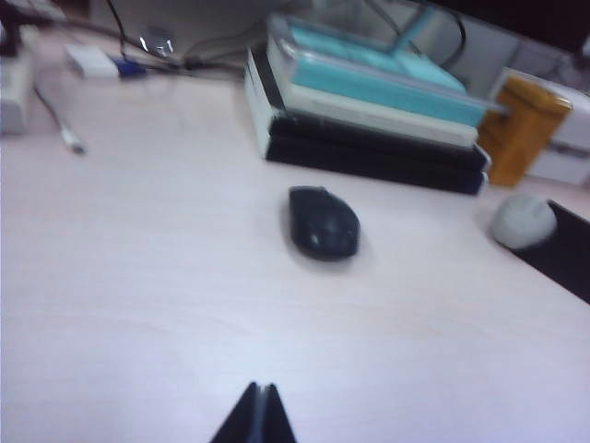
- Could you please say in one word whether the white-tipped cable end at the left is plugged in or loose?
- Loose
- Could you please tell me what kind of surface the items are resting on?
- A pale, flat tabletop
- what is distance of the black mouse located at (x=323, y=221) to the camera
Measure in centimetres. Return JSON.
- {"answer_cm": 33.9}
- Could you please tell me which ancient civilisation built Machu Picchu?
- Machu Picchu was built by the Inca.
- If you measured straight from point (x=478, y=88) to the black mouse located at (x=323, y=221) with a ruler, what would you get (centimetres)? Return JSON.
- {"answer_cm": 57.8}
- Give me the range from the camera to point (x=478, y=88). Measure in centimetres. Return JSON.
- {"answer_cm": 76.6}
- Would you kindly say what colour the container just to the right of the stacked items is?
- The container is orange-yellow.
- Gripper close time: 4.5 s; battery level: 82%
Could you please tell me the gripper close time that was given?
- 4.5 seconds
